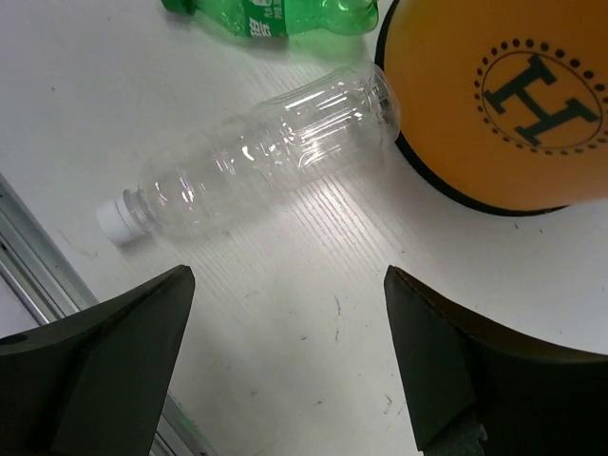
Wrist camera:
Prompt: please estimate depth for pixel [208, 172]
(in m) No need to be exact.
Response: roughly 0.29 m

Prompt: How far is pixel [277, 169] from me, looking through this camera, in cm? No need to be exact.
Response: roughly 29 cm

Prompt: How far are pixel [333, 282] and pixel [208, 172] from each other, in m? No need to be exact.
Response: roughly 0.13 m

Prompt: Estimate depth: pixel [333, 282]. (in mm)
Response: roughly 291 mm

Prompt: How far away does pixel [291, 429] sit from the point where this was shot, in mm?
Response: roughly 285 mm

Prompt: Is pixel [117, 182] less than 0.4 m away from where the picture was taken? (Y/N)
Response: Y

